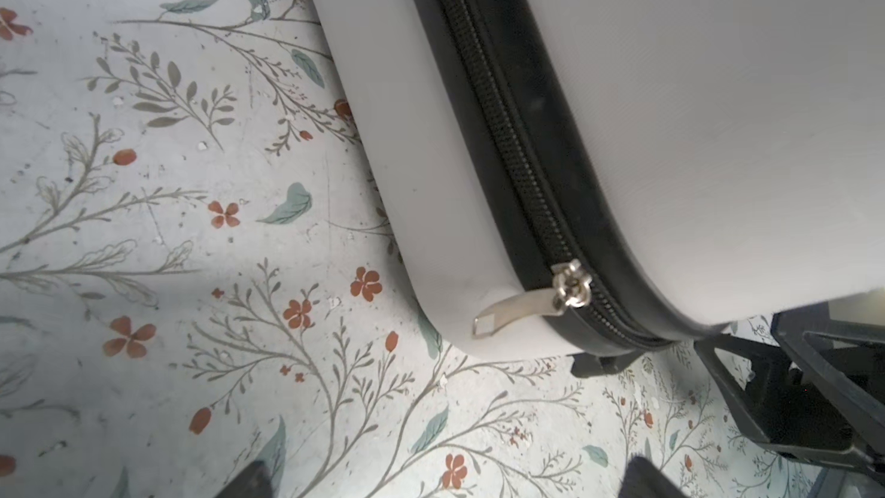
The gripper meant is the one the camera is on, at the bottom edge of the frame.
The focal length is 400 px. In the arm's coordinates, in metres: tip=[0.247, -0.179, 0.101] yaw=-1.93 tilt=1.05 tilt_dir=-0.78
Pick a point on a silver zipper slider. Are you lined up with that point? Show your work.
Silver zipper slider: at (547, 301)
Where the gripper would land, going straight down: (310, 474)
Gap right in the picture ≈ 0.033 m
Gap up in the picture ≈ 0.046 m
Picture right, in the arm's axes = (cos(yaw), sin(yaw)) = (cos(-1.93), sin(-1.93)) = (-0.352, -0.936)
Picture up, in the arm's axes = (-sin(yaw), cos(yaw)) = (0.936, -0.352)
Move = gap right * picture right + gap up * picture up = 0.033 * (-0.352, -0.936) + 0.046 * (0.936, -0.352) = (0.031, -0.047) m
Target = tip + move = (0.247, -0.179) + (0.031, -0.047) = (0.278, -0.226) m
Length of the move = sqrt(0.031^2 + (-0.047)^2) = 0.056 m
Lined up (within 0.02 m)? 0.056 >= 0.02, so no
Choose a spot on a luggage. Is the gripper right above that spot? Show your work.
Luggage: at (683, 99)
Where the gripper would land, going straight down: (310, 474)
Gap right in the picture ≈ 0.023 m
Gap up in the picture ≈ 0.074 m
Picture right, in the arm's axes = (cos(yaw), sin(yaw)) = (cos(-1.93), sin(-1.93)) = (-0.352, -0.936)
Picture up, in the arm's axes = (-sin(yaw), cos(yaw)) = (0.936, -0.352)
Move = gap right * picture right + gap up * picture up = 0.023 * (-0.352, -0.936) + 0.074 * (0.936, -0.352) = (0.061, -0.048) m
Target = tip + move = (0.247, -0.179) + (0.061, -0.048) = (0.308, -0.227) m
Length of the move = sqrt(0.061^2 + (-0.048)^2) = 0.078 m
Lined up (within 0.02 m)? 0.078 >= 0.02, so no
